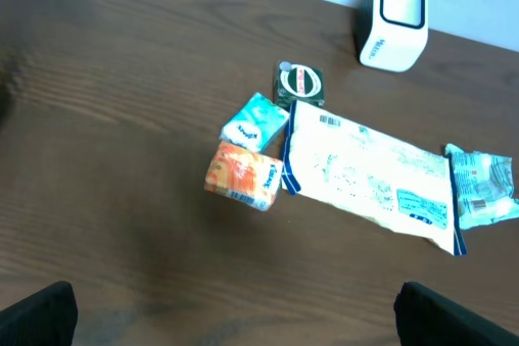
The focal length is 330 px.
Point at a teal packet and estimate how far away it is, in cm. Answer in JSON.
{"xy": [253, 122], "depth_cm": 37.5}
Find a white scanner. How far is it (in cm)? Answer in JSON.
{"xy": [394, 32], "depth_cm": 46.2}
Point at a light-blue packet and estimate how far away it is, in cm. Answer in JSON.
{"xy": [481, 186], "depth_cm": 39.1}
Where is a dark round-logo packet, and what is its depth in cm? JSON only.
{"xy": [299, 84], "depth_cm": 42.7}
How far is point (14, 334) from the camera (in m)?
0.074
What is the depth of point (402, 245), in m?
0.377
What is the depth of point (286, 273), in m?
0.336
